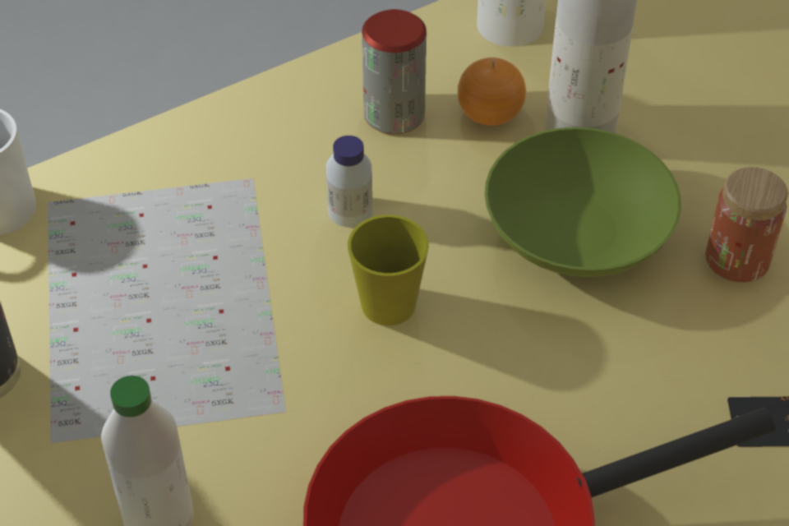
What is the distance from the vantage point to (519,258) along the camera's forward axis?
1.46 metres

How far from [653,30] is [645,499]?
24.50 inches

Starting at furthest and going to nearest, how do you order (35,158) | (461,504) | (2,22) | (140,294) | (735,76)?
(2,22) → (35,158) → (735,76) → (140,294) → (461,504)

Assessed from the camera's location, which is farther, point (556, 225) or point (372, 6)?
point (372, 6)

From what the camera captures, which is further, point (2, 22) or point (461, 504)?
point (2, 22)

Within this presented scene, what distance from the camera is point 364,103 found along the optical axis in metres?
1.56

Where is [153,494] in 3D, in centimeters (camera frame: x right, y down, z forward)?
(-19.3, 18.5, 118.1)

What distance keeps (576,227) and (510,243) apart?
0.344ft

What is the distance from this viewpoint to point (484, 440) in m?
1.30

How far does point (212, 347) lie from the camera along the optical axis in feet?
4.54

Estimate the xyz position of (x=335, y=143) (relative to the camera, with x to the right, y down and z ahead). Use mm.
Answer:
(-57, -116, 1430)

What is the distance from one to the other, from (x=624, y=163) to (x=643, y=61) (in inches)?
7.73

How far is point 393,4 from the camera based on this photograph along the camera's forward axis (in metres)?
2.86

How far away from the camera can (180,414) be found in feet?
4.38

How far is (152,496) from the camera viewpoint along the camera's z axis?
3.881 feet

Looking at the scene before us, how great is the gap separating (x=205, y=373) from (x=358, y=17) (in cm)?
158.2

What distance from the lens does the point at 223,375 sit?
136.3 cm
